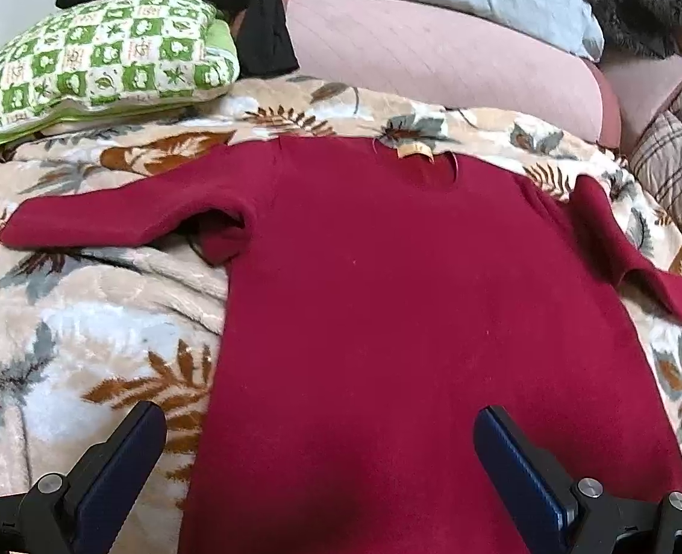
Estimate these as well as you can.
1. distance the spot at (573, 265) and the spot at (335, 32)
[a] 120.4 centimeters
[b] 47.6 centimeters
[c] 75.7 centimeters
b
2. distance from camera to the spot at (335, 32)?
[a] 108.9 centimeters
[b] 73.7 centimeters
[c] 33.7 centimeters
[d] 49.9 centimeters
d
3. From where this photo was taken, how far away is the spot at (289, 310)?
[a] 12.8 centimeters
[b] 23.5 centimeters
b
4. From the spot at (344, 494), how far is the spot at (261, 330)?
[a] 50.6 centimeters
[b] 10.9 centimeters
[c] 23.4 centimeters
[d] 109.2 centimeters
b
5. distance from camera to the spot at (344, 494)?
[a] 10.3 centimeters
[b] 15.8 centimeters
b
